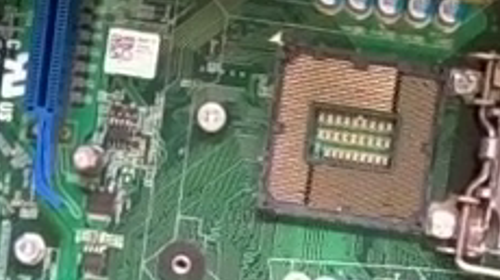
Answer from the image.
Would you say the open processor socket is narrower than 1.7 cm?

Nope.

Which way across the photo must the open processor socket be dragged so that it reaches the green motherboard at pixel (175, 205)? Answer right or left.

Left.

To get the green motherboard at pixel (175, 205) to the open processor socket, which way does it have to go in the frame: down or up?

Up.

